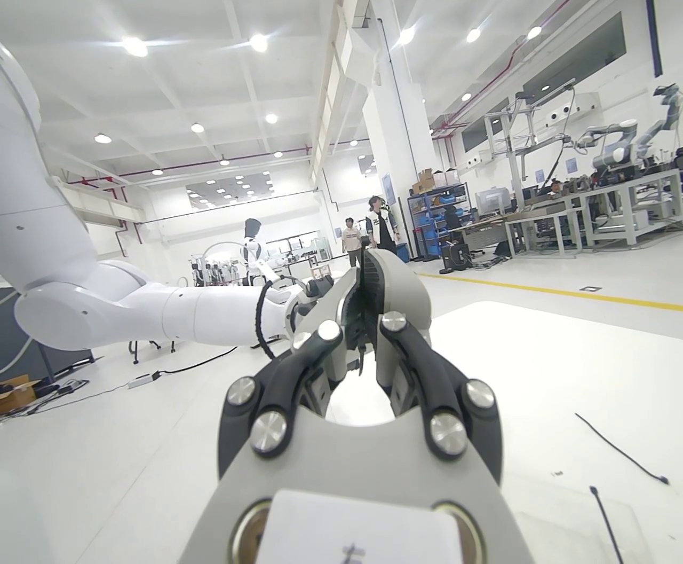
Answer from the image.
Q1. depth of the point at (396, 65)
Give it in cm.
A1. Approx. 443.1 cm

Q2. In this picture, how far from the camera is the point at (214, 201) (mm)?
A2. Approx. 6815 mm

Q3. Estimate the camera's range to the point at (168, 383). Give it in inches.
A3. Approx. 99.8 in

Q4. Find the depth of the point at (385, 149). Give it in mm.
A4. Approx. 4532 mm

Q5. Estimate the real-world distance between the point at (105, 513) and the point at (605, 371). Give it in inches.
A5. Approx. 83.1 in

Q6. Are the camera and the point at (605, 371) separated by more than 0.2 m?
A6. Yes

